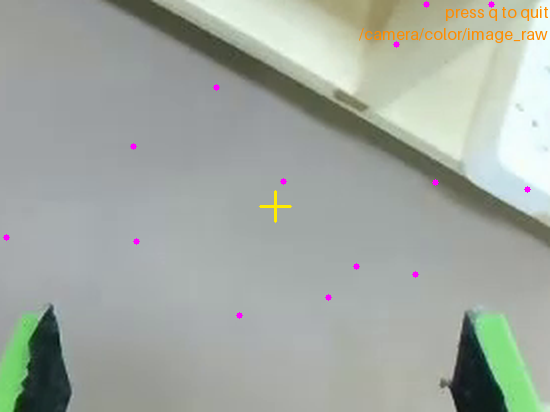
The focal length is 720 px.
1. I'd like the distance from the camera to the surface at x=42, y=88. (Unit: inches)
16.8 inches
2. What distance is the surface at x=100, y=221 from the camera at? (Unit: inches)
16.8 inches
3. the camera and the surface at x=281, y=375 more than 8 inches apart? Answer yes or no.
yes
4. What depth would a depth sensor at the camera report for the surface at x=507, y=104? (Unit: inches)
16.3 inches
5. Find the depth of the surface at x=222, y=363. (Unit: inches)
17.1 inches
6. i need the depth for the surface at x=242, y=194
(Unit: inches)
17.9 inches
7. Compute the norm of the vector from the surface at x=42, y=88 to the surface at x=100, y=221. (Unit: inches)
3.6 inches
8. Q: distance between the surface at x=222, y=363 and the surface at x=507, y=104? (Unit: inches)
9.1 inches
